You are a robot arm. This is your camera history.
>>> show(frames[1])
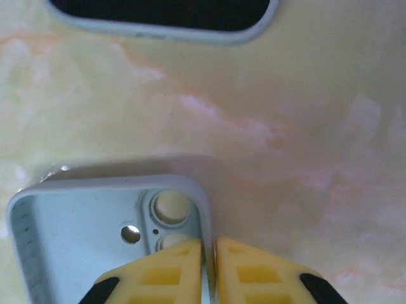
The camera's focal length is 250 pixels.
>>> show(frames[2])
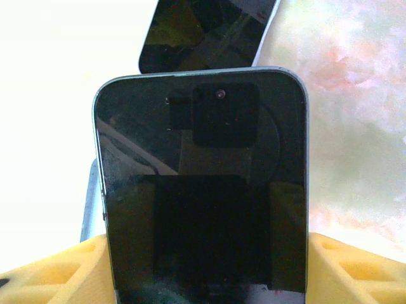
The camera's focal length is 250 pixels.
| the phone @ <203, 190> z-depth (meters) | 0.082 |
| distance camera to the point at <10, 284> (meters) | 0.062 |
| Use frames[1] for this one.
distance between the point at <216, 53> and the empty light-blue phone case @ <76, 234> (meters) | 0.088 |
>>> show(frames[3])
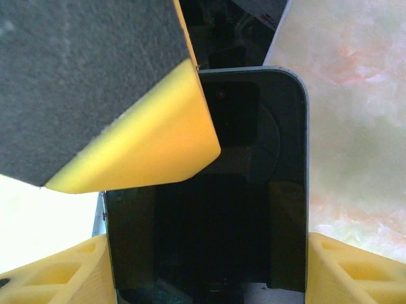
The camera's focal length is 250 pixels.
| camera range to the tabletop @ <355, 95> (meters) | 0.169 |
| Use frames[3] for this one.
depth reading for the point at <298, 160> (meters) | 0.082 |
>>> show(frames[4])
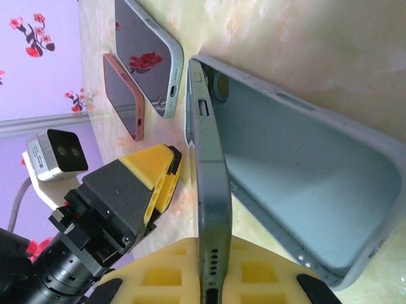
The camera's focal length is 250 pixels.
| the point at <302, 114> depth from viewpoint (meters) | 0.111 |
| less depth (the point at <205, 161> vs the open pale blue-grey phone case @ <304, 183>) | point at <205, 161> |
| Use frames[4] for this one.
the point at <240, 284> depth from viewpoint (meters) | 0.061 |
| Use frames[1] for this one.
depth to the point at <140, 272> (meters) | 0.069 |
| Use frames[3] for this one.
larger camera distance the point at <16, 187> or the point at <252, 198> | point at <16, 187> |
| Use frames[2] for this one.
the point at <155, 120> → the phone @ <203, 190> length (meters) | 0.028 |
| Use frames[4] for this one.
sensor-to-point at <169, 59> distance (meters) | 0.199 |
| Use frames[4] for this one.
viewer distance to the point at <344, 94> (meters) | 0.099 |
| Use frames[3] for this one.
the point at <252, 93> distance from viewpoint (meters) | 0.081 |
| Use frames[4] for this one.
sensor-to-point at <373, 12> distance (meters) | 0.085 |
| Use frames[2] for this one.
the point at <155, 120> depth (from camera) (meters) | 0.081 |
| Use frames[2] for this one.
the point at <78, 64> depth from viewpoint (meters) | 0.169 |
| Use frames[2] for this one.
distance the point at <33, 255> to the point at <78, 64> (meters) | 0.140 |
